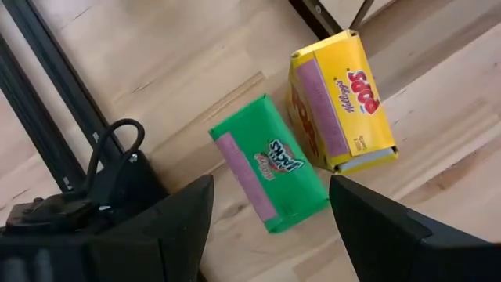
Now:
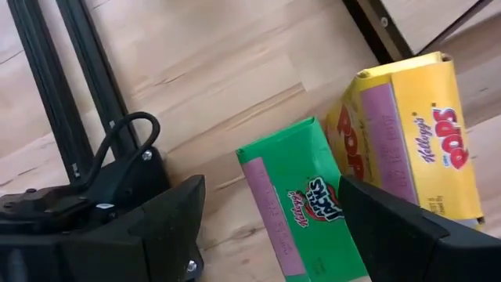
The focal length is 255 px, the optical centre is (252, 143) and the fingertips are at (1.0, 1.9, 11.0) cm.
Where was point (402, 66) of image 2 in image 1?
[322, 44]
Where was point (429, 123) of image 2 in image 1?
[346, 83]
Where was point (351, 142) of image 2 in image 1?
[303, 113]
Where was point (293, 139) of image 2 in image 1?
[252, 113]
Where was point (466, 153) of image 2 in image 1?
[377, 102]
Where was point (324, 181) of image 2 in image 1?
[281, 142]
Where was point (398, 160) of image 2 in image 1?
[329, 115]
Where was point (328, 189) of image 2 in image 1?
[284, 147]
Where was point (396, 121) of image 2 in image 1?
[323, 86]
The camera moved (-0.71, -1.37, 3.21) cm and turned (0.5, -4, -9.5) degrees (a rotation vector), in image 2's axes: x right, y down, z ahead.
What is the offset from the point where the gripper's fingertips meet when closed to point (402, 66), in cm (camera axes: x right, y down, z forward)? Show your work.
Same point in image 1: (322, 44)
Lens distortion: small
With the camera's turn undone = (322, 44) rotated by (-0.5, 4, 9.5) degrees = (357, 59)
Disparity in x = 357 - 402 = -45 px
Pixels from centre = 357 - 252 = 105 px
Depth = (focal length · move right - pixels from centre · move ahead) / disparity = (255 · (-0.71) - 105 · 3.21) / (-45) = (-181.05 - 337.05) / (-45) = -518.1 / (-45) = 11.5 cm
Right of the camera = (x - centre x) · depth / focal length = (402 - 252) · 11.5 / 255 = 6.8 cm
Down from the camera = (y - centre y) · depth / focal length = (66 - 143) · 11.5 / 255 = -3.5 cm
Offset = (right, down, depth) - fingertips = (6.8, -3.5, 11.5) - (1.0, 1.9, 11.0) = (5.8, -5.4, 0.5) cm
Would closing now pinch that exact spot? no
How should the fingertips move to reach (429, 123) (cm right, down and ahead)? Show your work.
Same point in image 1: (346, 83)
Lens distortion: small
With the camera's turn undone = (346, 83) rotated by (-0.5, 4, 9.5) degrees = (375, 102)
Disparity in x = 375 - 429 = -54 px
Pixels from centre = 375 - 252 = 123 px
Depth = (focal length · move right - pixels from centre · move ahead) / disparity = (255 · (-0.71) - 123 · 3.21) / (-54) = (-181.05 - 394.83) / (-54) = -575.88 / (-54) = 10.7 cm
Right of the camera ≈ 7.6 cm
Down from the camera ≈ -0.8 cm
Offset = (right, down, depth) - fingertips = (7.6, -0.8, 10.7) - (1.0, 1.9, 11.0) = (6.6, -2.7, -0.3) cm
Would closing now pinch that exact spot? no
